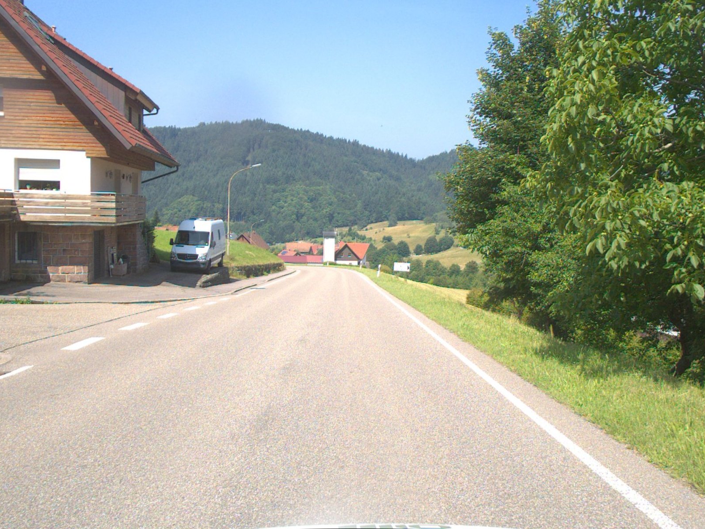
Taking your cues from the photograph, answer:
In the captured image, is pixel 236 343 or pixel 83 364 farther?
pixel 236 343

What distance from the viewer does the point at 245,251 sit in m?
61.4

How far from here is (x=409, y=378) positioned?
9093 mm

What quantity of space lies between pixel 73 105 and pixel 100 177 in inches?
120

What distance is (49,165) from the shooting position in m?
27.8

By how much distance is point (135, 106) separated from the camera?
33.9 m

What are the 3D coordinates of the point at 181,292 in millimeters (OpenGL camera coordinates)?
(-6862, -1051, -28643)

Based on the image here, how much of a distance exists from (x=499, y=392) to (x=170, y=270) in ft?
100

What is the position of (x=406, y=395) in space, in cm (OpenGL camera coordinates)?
(60, -140, -800)

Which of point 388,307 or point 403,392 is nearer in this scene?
point 403,392

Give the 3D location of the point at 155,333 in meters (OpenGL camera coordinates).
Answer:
(-3.78, -1.26, -13.73)

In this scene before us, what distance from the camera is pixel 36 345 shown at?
11.6 metres

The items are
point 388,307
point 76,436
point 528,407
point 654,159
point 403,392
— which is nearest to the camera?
point 76,436

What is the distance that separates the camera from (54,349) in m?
11.2

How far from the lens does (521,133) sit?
2253 centimetres

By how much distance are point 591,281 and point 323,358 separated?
4580 millimetres

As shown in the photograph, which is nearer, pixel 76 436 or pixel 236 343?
pixel 76 436

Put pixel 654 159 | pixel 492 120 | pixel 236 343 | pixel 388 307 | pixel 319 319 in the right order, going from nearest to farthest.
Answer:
1. pixel 654 159
2. pixel 236 343
3. pixel 319 319
4. pixel 388 307
5. pixel 492 120

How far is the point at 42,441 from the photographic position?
233 inches

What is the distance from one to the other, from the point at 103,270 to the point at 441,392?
85.1 ft

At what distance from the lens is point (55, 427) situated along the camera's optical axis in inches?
253

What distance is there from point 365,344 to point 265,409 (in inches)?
222

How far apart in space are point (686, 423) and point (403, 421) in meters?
2.51
